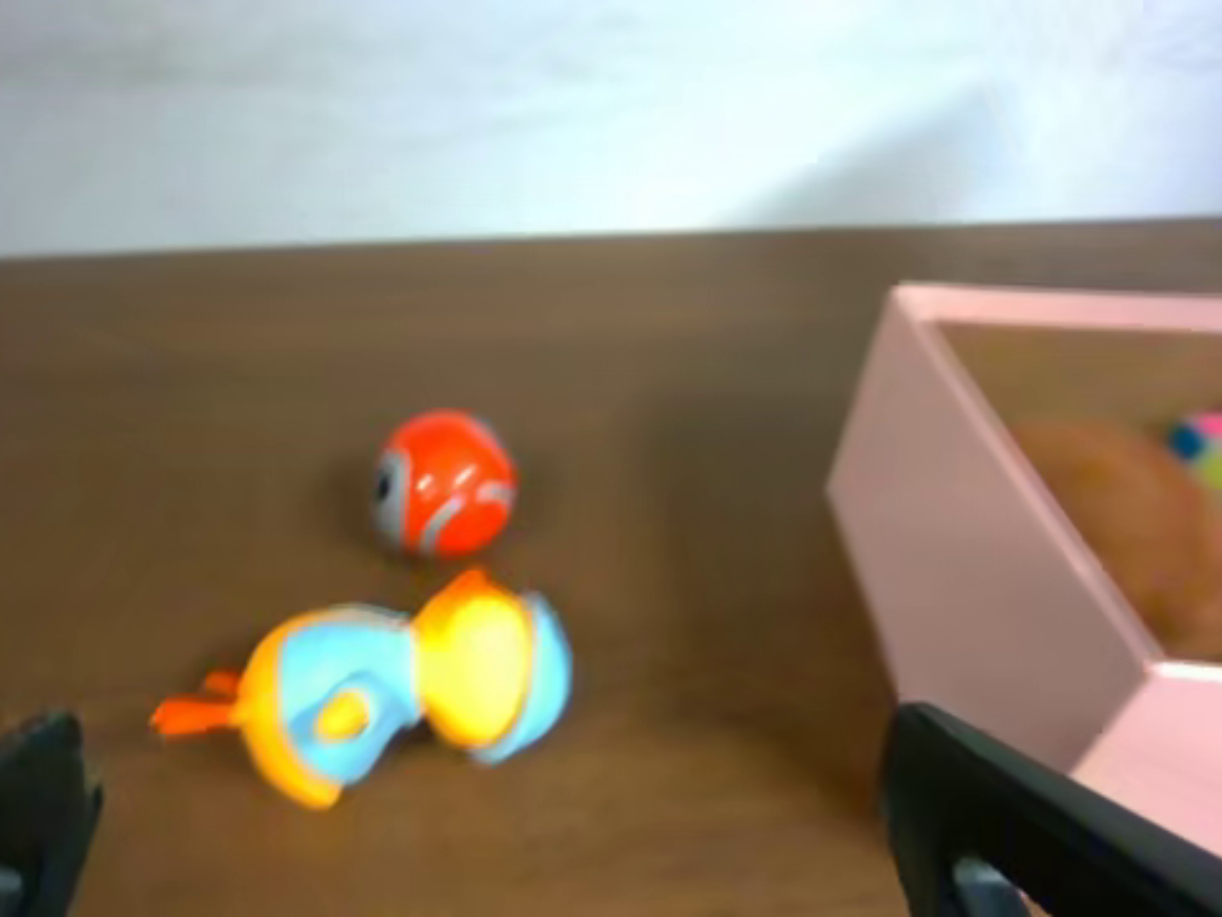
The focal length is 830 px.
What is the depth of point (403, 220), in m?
0.599
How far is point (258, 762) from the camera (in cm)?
25.0
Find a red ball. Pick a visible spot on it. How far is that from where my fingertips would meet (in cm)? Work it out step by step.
Where the fingertips would meet: at (485, 753), depth ~ 9.5 cm
Red ball: at (444, 492), depth ~ 31.2 cm
Forward = object depth - fingertip depth = 31.2 - 9.5 = 21.7 cm
Right of the fingertips ~ -1.8 cm
Down from the fingertips ~ -2.2 cm
Distance = sqrt(forward**2 + right**2 + down**2) = sqrt(21.7**2 + (-1.8)**2 + (-2.2)**2) = 21.9 cm
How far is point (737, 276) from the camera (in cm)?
56.1
